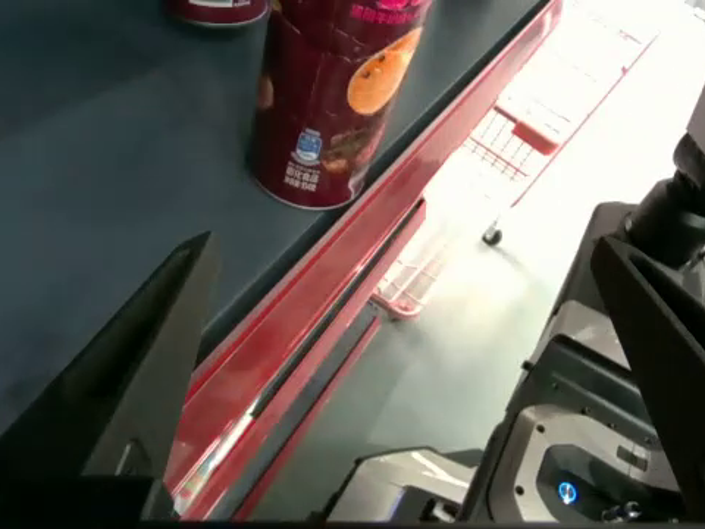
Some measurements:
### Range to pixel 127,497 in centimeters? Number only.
6.1

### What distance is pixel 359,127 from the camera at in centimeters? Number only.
21.8

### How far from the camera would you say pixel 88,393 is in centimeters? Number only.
7.8

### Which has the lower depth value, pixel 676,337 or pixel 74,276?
pixel 676,337

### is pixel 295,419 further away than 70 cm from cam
yes

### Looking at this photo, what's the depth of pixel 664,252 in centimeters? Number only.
53.5

